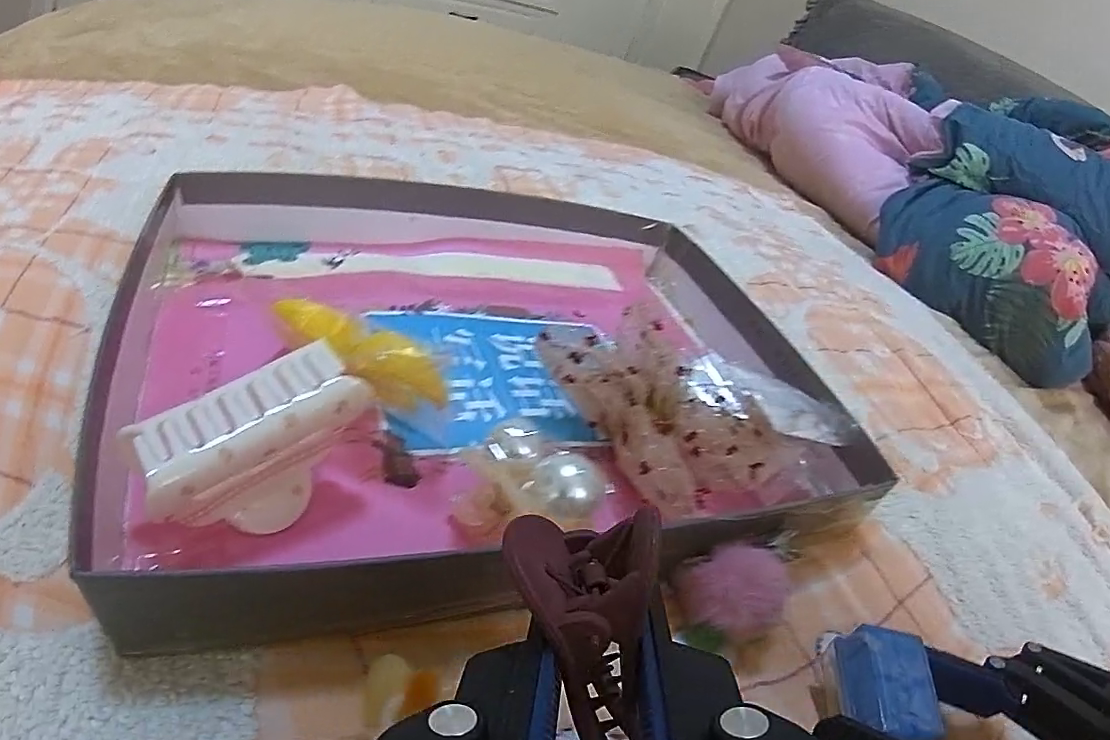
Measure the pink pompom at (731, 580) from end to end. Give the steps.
Physical size ≈ 3.1 cm
Edges: (718, 547), (753, 636)
Apparent size = √((753 − 718)² + (636 − 547)²) = 96 px
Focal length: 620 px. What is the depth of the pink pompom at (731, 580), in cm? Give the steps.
Depth = focal length × physical size ÷ apparent size = 620 × 3.1 ÷ 96 = 20.0 cm
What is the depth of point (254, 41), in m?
0.60
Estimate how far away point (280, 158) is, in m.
0.34
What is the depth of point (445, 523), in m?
0.20
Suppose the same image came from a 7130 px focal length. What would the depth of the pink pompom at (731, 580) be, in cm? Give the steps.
Depth = focal length × physical size ÷ apparent size = 7130 × 3.1 ÷ 96 = 230.2 cm
